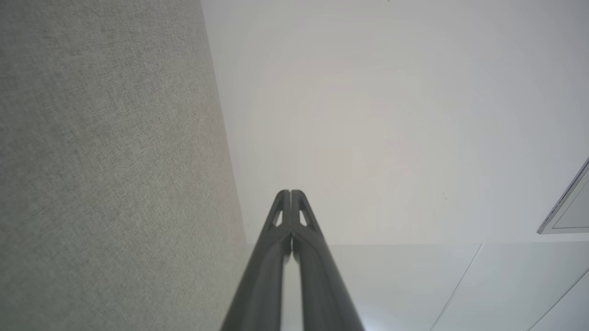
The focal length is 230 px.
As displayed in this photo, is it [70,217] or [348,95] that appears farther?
[348,95]

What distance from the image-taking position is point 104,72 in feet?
0.511

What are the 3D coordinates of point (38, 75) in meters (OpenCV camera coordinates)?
(-0.137, -0.046, 0.115)

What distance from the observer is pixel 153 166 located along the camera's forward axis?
20.6 centimetres

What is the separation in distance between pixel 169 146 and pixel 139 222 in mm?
78

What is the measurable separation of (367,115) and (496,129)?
29.7cm

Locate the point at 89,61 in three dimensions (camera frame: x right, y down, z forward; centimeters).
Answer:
(-13.3, -6.5, 14.4)

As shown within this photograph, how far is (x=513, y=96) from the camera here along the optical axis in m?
0.463

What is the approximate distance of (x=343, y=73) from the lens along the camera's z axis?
47.3 centimetres

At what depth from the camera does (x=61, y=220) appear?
0.129 m

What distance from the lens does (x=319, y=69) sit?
475 millimetres

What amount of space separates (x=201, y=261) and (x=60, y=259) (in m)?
0.184

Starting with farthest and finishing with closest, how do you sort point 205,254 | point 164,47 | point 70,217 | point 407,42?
point 407,42, point 205,254, point 164,47, point 70,217

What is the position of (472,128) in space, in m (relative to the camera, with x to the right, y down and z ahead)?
(0.409, -0.073, 0.502)

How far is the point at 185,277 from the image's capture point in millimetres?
257

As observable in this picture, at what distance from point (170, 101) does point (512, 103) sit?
64.9 cm

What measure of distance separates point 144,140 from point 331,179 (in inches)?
18.96

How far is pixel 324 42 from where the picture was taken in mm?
449

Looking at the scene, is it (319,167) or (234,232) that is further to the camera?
(319,167)

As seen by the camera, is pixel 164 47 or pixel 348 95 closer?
pixel 164 47

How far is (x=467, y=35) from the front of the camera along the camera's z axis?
417 millimetres

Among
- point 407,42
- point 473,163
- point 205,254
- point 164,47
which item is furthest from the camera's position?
point 473,163

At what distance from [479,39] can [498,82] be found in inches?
4.07
